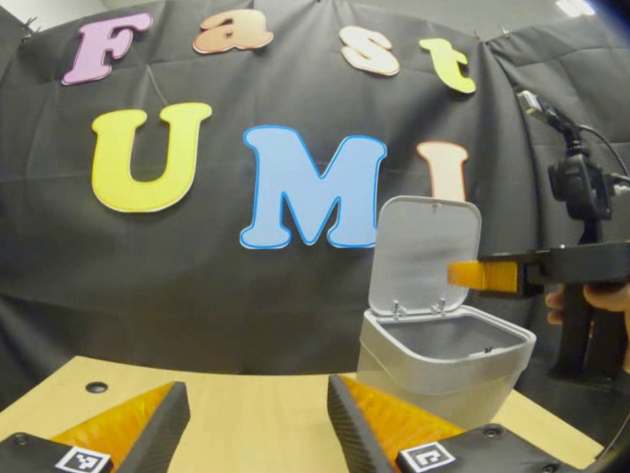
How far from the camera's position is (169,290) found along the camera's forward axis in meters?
0.707

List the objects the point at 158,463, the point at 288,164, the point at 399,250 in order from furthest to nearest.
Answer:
the point at 288,164 > the point at 399,250 > the point at 158,463

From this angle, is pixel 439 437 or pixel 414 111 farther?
pixel 414 111

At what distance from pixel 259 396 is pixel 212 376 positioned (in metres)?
0.161

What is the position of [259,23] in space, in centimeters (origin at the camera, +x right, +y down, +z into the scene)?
(-12.8, -77.6, 73.4)

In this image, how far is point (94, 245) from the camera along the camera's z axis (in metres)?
0.654

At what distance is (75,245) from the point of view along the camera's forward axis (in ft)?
2.095

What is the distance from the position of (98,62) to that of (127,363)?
3.636ft

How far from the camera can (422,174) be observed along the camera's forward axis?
0.867 metres

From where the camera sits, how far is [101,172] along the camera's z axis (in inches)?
25.44

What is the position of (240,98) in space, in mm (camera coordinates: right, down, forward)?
(-184, -430, 729)

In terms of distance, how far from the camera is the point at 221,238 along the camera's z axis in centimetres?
73.7

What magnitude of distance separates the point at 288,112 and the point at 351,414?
80.7 cm

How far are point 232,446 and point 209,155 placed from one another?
771 mm

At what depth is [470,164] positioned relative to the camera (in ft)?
3.003

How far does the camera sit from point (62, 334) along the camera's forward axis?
0.625m

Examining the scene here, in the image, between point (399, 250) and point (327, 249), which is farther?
point (327, 249)

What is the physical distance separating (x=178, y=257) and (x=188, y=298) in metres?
0.125

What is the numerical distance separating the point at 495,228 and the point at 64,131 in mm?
1421

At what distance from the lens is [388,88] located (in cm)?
83.4

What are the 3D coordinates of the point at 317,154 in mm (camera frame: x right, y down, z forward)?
(14, -249, 786)

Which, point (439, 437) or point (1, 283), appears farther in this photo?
point (1, 283)

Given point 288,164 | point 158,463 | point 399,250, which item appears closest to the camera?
point 158,463
